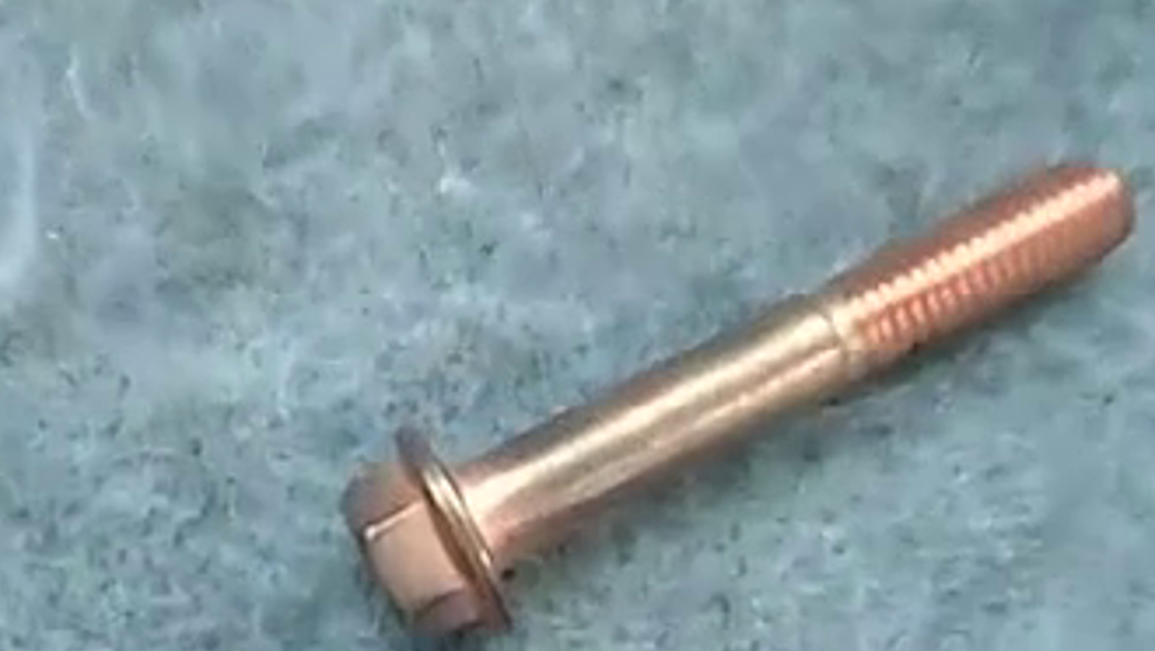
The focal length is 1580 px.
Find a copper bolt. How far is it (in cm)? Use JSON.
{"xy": [712, 397], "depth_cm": 13.8}
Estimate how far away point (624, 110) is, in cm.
14.4
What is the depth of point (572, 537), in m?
0.147
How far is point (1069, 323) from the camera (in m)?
0.145
